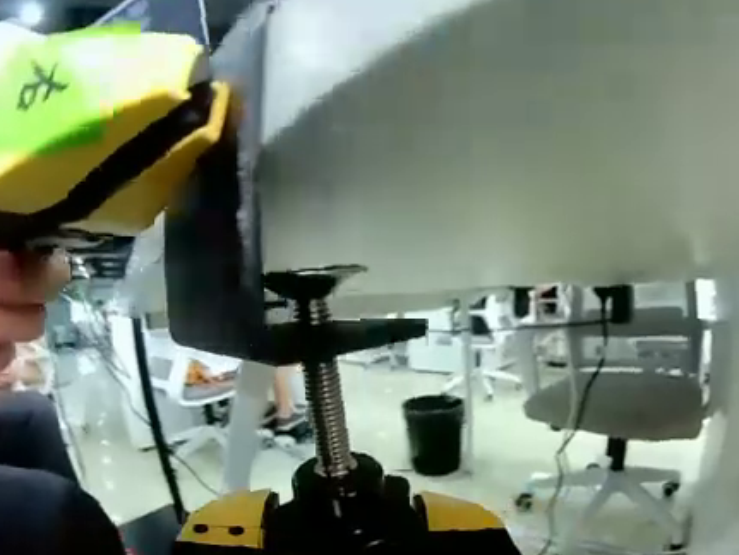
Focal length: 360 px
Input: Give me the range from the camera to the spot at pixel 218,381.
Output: roughly 145.6 centimeters
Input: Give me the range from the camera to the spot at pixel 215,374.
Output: roughly 144.5 centimeters
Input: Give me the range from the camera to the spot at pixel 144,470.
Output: roughly 134.7 centimeters
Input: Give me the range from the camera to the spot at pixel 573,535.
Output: roughly 70.6 centimeters
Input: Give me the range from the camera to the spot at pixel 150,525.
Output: roughly 78.8 centimeters
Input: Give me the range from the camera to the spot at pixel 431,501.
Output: roughly 8.2 centimeters
